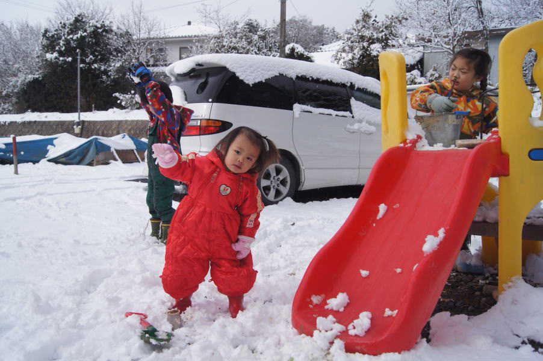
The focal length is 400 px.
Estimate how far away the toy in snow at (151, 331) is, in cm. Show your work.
Opposite edges: (124, 314), (167, 344)
Actual span ~ 23.9 cm
Span in the image = sqrt((167 - 124)**2 + (344 - 314)**2) = 52 px
Distance = focal length * actual span / span in the image = 400 * 23.9 / 52 = 183.8 cm
